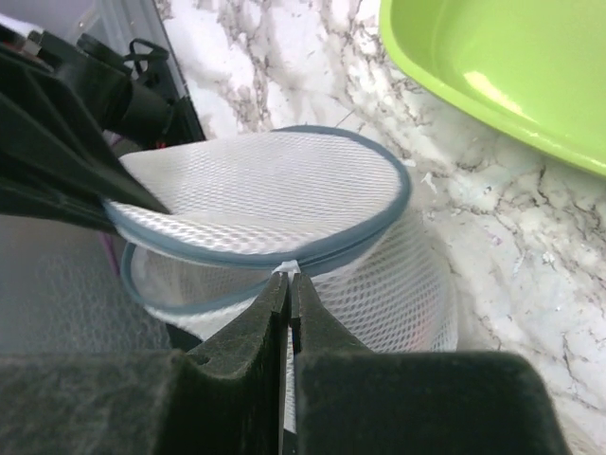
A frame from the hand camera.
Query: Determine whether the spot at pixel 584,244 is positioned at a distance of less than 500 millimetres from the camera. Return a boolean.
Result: true
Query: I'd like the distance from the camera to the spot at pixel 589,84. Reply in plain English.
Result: The spot at pixel 589,84 is at a depth of 267 millimetres.
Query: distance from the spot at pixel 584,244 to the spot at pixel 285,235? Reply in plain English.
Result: The Euclidean distance from the spot at pixel 584,244 to the spot at pixel 285,235 measures 211 millimetres.
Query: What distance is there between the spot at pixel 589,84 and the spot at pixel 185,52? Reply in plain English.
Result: The 3D distance between the spot at pixel 589,84 and the spot at pixel 185,52 comes to 417 millimetres.
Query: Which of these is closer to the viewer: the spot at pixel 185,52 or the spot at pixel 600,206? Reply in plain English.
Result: Of the spot at pixel 185,52 and the spot at pixel 600,206, the shallower in depth is the spot at pixel 600,206.
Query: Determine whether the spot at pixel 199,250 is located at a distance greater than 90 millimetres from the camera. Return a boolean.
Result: true
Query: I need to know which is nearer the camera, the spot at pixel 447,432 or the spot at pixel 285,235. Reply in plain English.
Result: Of the two, the spot at pixel 447,432 and the spot at pixel 285,235, the one nearest the camera is the spot at pixel 447,432.
